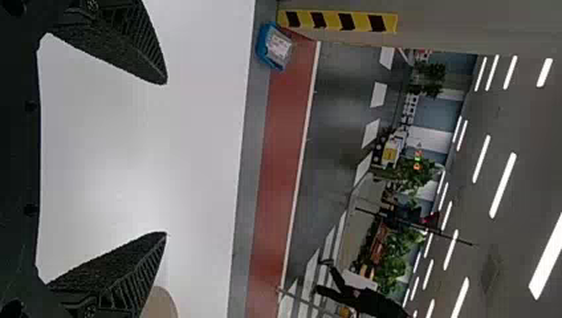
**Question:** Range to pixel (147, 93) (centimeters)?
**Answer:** Roughly 30.7 cm.

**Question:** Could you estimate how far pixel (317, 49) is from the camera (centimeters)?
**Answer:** Its depth is about 283.7 cm.

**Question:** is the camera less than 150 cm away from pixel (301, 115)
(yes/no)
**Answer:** No.

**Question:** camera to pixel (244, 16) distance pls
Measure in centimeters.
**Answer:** Roughly 40.6 cm from the viewpoint.

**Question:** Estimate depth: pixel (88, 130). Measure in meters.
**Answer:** About 0.263 m.

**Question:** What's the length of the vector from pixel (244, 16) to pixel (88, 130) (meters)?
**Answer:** Straight line: 0.259 m.

